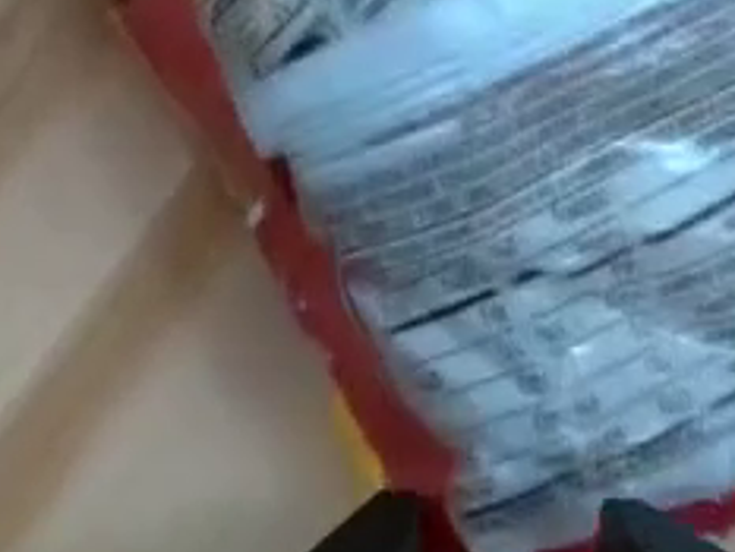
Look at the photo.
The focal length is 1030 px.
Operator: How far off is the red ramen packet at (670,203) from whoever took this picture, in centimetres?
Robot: 10.5
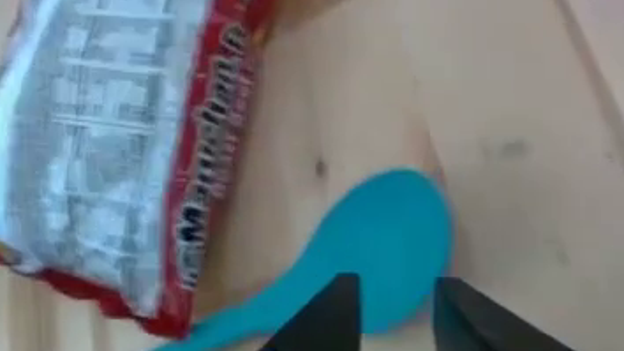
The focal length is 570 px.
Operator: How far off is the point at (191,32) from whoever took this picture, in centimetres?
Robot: 16.1
